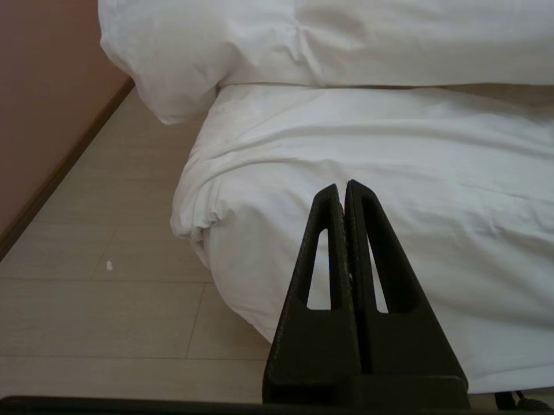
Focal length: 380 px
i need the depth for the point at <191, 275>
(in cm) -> approximately 100 cm
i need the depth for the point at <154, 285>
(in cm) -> approximately 99 cm
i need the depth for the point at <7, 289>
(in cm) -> approximately 103 cm
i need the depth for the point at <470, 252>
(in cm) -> approximately 37 cm
